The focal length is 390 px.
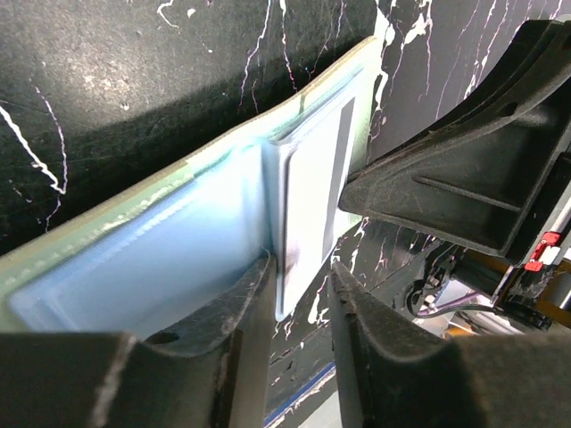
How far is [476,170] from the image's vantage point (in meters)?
0.170

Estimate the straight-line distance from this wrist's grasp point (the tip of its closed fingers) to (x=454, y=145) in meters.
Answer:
0.084

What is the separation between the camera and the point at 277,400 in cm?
27.9

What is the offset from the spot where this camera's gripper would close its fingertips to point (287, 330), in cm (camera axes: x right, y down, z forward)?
(-0.4, 5.0, 8.0)

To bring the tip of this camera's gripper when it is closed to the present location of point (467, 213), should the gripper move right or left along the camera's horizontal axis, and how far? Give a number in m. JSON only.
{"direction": "right", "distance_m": 0.082}

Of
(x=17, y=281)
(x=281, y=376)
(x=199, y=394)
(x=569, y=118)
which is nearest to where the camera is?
(x=199, y=394)

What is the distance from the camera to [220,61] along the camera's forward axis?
0.374 ft

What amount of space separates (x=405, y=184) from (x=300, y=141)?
0.070m

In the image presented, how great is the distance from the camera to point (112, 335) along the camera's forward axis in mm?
34

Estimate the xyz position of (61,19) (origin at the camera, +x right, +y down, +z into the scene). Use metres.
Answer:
(-0.047, -0.041, 0.082)

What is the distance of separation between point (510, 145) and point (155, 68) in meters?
0.146

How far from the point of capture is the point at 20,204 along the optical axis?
93mm

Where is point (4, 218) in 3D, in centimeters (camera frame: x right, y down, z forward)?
(-6.5, 0.1, 9.2)

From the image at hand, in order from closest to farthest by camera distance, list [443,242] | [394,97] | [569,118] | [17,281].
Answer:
[17,281]
[569,118]
[394,97]
[443,242]

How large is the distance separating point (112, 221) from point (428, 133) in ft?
0.457

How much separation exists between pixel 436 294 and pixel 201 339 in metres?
0.450

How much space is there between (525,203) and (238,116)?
128 mm

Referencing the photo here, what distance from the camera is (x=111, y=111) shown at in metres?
0.098

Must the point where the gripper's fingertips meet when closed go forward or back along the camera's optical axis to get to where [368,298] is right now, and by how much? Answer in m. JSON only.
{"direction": "back", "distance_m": 0.051}

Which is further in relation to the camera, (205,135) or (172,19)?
(205,135)

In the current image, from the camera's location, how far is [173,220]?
0.111 metres

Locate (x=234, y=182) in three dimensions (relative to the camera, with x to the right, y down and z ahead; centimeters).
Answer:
(-1.6, -1.0, 12.1)

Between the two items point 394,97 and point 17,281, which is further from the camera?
point 394,97

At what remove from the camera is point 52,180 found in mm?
96

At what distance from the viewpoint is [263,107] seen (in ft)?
0.441

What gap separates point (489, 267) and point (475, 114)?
1.069 feet

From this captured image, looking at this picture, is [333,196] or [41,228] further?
[333,196]
